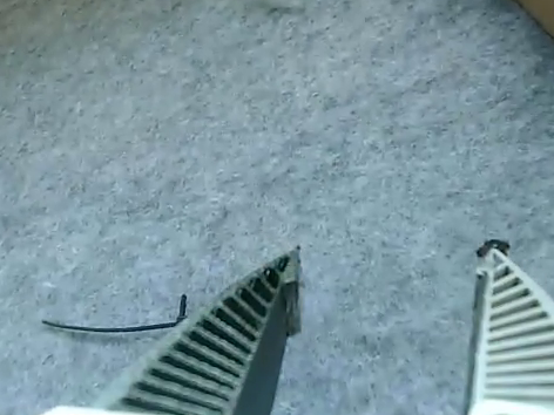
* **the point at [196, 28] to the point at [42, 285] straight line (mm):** 158
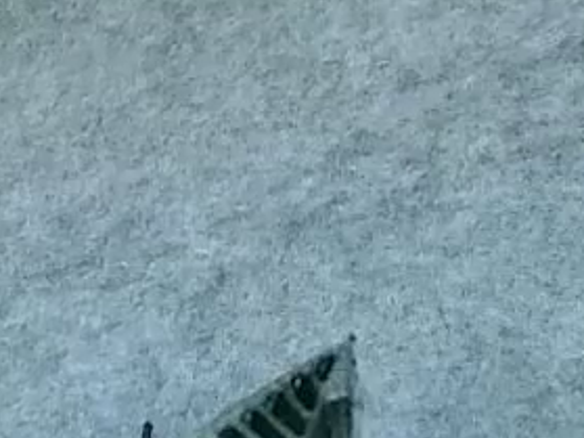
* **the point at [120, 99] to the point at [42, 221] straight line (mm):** 42
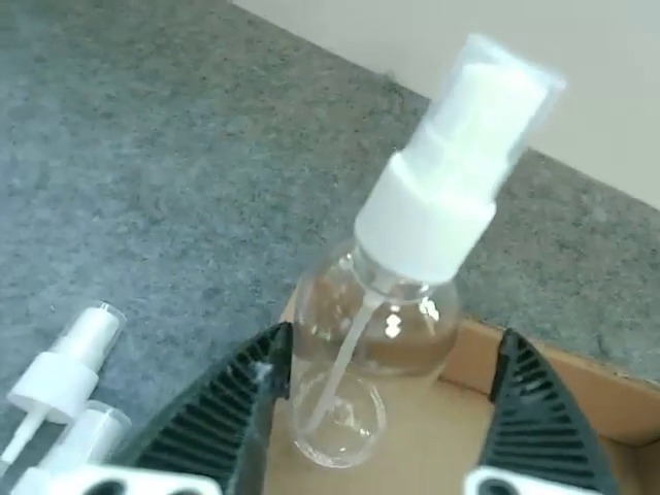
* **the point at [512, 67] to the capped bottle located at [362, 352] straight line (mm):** 65
